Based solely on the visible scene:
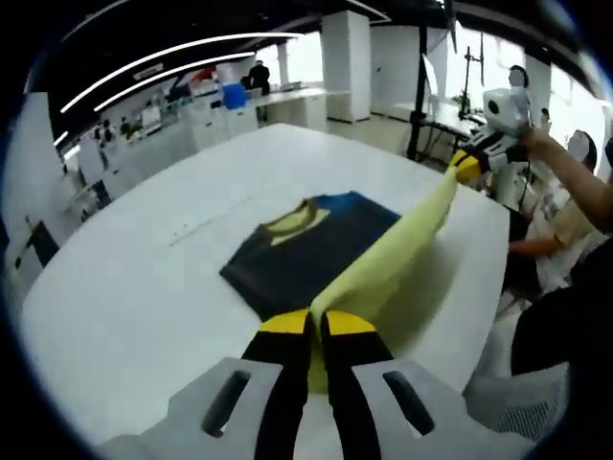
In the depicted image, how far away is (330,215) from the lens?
417mm

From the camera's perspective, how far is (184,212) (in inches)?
18.44

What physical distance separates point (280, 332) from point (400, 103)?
5.056 m

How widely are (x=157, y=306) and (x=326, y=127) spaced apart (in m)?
3.322

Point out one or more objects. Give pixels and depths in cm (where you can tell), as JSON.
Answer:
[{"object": "white desk", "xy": [144, 298]}, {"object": "garment", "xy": [315, 253], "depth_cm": 33.9}]

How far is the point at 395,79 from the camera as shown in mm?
3491

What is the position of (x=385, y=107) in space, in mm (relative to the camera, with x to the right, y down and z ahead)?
(1689, -2804, 4092)

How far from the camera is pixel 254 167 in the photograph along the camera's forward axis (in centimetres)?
63.3

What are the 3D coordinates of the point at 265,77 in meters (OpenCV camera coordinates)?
(-1.044, -3.126, 3.388)

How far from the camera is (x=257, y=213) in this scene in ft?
1.456

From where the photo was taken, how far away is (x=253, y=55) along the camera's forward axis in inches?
180.93

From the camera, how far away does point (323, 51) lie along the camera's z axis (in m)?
3.254

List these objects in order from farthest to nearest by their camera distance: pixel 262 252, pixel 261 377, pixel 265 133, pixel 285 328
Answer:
pixel 265 133 > pixel 262 252 > pixel 285 328 > pixel 261 377

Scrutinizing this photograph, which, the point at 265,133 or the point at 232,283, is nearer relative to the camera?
the point at 232,283

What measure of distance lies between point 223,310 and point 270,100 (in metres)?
2.899

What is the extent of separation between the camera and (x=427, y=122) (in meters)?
0.574

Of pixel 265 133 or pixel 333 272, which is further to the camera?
pixel 265 133

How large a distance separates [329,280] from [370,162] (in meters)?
0.454
